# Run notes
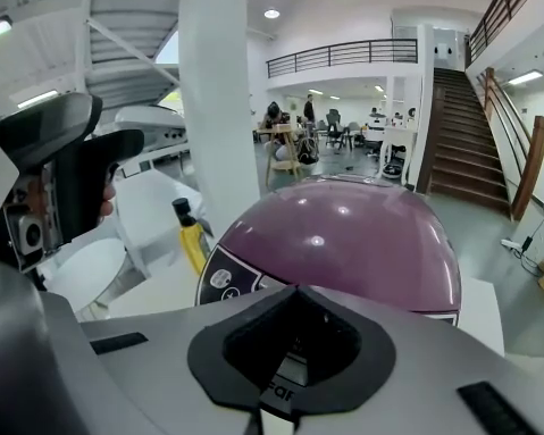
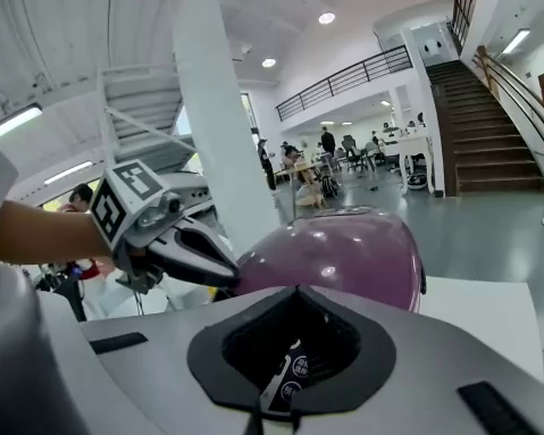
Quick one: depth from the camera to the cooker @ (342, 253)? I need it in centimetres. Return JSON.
{"answer_cm": 15.5}
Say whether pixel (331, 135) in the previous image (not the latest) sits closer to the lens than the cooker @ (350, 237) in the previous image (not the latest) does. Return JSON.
{"answer": false}
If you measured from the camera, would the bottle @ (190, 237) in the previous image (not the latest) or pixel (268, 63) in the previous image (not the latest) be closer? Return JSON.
{"answer": "bottle @ (190, 237) in the previous image (not the latest)"}
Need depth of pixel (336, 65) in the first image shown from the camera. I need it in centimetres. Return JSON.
{"answer_cm": 413.9}
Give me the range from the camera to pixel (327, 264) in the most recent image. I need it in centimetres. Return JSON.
{"answer_cm": 15.2}
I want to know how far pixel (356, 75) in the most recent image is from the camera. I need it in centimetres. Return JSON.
{"answer_cm": 404.0}
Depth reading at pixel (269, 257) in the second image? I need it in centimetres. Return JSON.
{"answer_cm": 19.3}
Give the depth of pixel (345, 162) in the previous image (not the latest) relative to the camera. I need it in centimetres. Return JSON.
{"answer_cm": 297.7}
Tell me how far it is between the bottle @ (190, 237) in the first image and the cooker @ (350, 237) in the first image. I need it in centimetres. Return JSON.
{"answer_cm": 32.4}
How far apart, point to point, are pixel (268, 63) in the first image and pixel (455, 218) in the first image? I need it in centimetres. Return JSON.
{"answer_cm": 817.0}
